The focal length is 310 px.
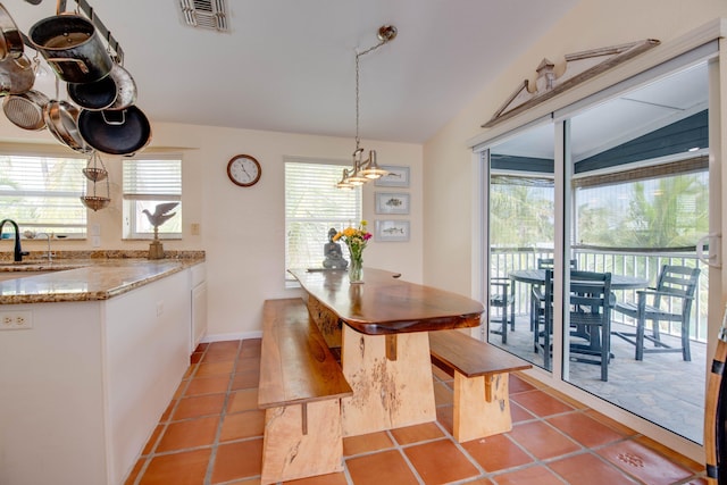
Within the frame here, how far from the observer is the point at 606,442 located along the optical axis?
175cm

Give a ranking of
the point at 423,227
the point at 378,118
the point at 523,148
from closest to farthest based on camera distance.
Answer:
the point at 523,148 < the point at 378,118 < the point at 423,227

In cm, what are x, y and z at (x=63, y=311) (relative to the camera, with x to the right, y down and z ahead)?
(-123, 28, 128)

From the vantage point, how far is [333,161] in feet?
12.7

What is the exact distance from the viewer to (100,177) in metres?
3.13

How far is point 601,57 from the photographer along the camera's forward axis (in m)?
1.86

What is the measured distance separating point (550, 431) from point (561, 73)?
2.37 m

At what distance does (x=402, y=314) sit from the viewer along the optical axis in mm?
1393

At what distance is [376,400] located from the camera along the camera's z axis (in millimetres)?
1899

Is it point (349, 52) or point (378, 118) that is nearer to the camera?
point (349, 52)

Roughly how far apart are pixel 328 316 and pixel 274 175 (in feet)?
6.60

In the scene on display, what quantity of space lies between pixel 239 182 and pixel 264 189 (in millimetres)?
275

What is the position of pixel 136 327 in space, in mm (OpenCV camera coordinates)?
(-1175, 442, 1616)

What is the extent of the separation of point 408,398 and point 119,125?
7.96 ft

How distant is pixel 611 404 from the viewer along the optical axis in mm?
1993

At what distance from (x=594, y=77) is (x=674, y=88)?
40 cm

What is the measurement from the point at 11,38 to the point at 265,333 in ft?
6.88

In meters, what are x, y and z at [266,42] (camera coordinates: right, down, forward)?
(-0.73, -1.51, 2.35)

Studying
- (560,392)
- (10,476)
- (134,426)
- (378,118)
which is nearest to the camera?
(10,476)

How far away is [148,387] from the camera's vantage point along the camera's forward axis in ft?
5.81

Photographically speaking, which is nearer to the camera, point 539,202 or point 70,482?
point 70,482

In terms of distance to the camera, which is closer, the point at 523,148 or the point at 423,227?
the point at 523,148

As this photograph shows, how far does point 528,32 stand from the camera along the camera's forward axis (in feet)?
7.62
